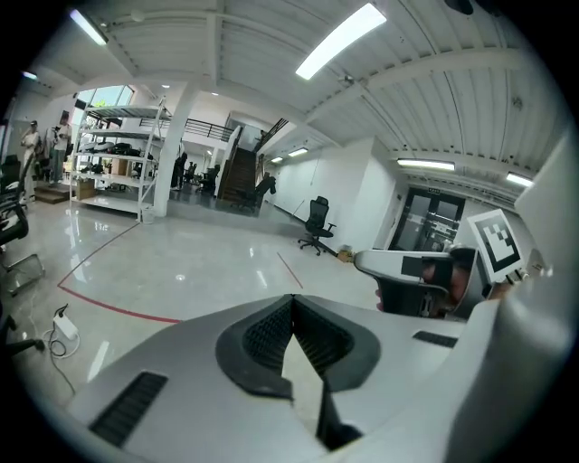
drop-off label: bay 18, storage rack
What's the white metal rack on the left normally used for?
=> Storing things on shelves
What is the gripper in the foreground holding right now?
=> Nothing, it's empty
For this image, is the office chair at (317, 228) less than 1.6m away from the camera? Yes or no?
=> no
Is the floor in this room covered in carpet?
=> No, it's a smooth, shiny hard floor.
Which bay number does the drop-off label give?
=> Bay 18
